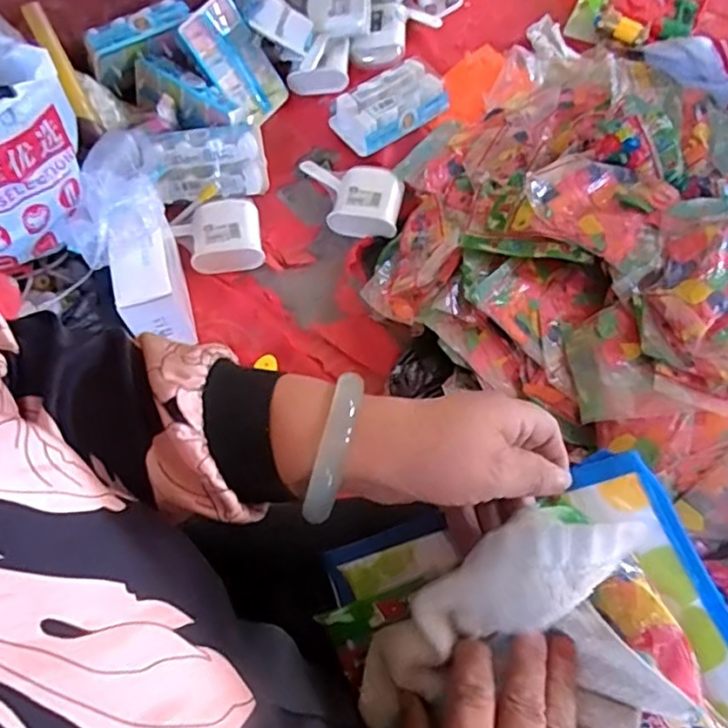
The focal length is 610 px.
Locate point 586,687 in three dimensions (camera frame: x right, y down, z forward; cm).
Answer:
(11.0, 16.0, 30.4)

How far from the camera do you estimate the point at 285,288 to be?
92.4cm

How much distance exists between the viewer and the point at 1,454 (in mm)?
215

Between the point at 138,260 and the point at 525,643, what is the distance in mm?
668

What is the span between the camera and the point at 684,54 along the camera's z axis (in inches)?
41.27

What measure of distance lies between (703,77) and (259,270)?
819mm

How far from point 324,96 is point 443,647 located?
98.0 centimetres

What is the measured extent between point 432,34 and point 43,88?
0.729m

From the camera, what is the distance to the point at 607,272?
0.865m

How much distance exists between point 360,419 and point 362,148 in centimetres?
80.3

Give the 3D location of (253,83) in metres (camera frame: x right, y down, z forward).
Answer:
(-0.181, -0.462, 1.012)

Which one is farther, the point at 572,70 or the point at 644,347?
the point at 572,70

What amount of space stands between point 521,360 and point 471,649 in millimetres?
576

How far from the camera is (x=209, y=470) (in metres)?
0.276

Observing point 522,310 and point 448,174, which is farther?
point 448,174

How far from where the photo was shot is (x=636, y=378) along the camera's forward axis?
77.8cm

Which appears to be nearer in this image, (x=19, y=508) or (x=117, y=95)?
(x=19, y=508)

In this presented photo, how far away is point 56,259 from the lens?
32.87 inches

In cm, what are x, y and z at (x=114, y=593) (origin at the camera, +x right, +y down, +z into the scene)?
(-8.3, 7.7, 20.5)

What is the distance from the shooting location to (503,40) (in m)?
1.173

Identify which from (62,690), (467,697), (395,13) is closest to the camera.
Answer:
(62,690)

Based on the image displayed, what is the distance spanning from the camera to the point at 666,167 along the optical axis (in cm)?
90.8

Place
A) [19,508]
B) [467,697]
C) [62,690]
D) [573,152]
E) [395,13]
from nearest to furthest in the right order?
[62,690]
[19,508]
[467,697]
[573,152]
[395,13]
